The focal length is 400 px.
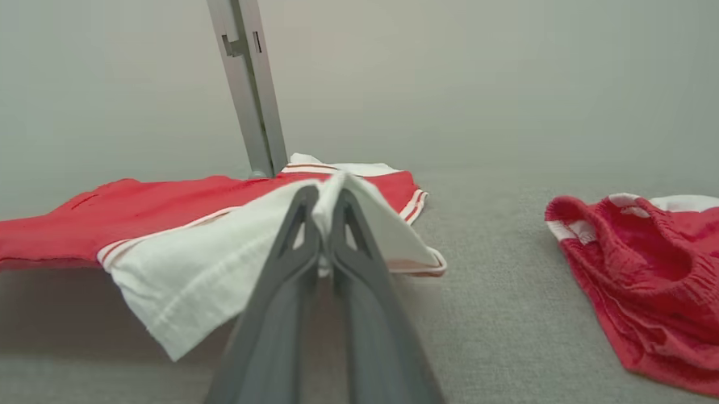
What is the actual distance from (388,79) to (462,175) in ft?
0.982

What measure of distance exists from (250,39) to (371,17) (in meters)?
0.205

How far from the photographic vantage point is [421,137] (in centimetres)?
74.2

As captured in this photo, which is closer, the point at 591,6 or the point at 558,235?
the point at 558,235

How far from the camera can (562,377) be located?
0.243m

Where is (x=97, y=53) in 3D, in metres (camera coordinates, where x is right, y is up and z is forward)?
(-0.465, 0.263, 0.638)

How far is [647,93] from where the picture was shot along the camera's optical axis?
701 millimetres

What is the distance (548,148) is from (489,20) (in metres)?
0.261

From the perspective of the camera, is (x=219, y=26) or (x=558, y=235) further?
(x=219, y=26)

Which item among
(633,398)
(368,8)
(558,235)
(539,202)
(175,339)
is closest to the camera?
(175,339)

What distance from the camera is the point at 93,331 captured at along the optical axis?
0.283 m

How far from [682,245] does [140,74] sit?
0.754 meters

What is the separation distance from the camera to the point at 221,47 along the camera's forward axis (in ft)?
2.108

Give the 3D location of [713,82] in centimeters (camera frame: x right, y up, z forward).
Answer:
(58.8, 19.9, 69.3)

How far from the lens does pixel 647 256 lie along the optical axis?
26.9cm

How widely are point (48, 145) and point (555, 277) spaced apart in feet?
2.926

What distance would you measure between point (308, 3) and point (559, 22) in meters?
0.398

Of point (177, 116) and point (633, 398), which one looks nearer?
point (633, 398)

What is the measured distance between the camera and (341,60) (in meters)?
0.665

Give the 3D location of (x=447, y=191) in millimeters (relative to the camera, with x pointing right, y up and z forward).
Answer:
(89, 11, 418)

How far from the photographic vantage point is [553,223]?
1.055ft

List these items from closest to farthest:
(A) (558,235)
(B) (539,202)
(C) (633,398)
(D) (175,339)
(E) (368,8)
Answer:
(D) (175,339), (C) (633,398), (A) (558,235), (B) (539,202), (E) (368,8)

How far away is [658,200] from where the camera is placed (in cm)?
31.5
